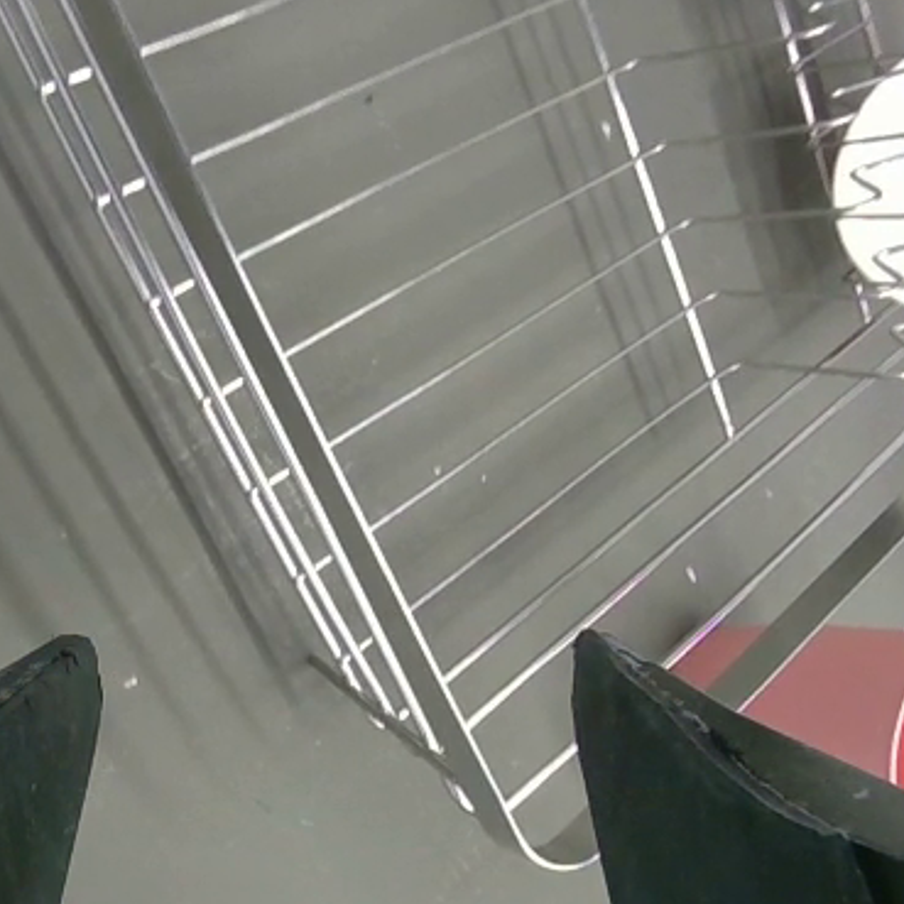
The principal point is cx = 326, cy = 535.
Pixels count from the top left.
Along the camera axes (x right, y down, z forward), how far is the pink cup from the camera in each direction? Give signed values in millimetres.
[188, 55, 312]
